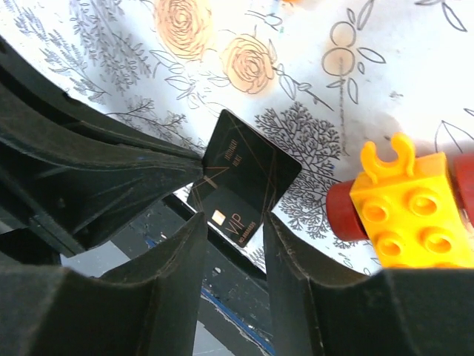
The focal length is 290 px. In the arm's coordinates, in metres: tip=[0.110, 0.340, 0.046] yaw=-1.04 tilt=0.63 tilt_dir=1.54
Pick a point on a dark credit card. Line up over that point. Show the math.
Dark credit card: pixel (249, 173)
Spot straight below the gripper: (262, 191)
Error right in the image ~ -0.008 m
Error up in the image ~ 0.010 m
Image right, in the arm's axes = (cos(yaw), sin(yaw)) = (cos(-1.04), sin(-1.04)) = (0.506, -0.862)
Image up, in the arm's axes = (-sin(yaw), cos(yaw)) = (0.862, 0.506)
Move = error right * image right + error up * image up = -0.008 * (0.506, -0.862) + 0.010 * (0.862, 0.506) = (0.005, 0.012) m
Target = tip + move = (0.110, 0.340) + (0.005, 0.012) = (0.115, 0.352) m
Distance to move = sqrt(0.005**2 + 0.012**2) = 0.013 m
Lined up before moving (within 0.02 m)? 0.013 < 0.02, so yes
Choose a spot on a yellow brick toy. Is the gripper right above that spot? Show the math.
Yellow brick toy: pixel (402, 198)
Spot straight below the gripper: (262, 191)
Error right in the image ~ 0.069 m
Error up in the image ~ 0.036 m (measured parallel to the ground, though from here the point appears below the landing spot)
Image right, in the arm's axes = (cos(yaw), sin(yaw)) = (cos(-1.04), sin(-1.04)) = (0.506, -0.862)
Image up, in the arm's axes = (-sin(yaw), cos(yaw)) = (0.862, 0.506)
Move = error right * image right + error up * image up = 0.069 * (0.506, -0.862) + 0.036 * (0.862, 0.506) = (0.066, -0.041) m
Target = tip + move = (0.110, 0.340) + (0.066, -0.041) = (0.176, 0.299) m
Distance to move = sqrt(0.066**2 + (-0.041)**2) = 0.078 m
Lined up (within 0.02 m)? 0.078 >= 0.02, so no
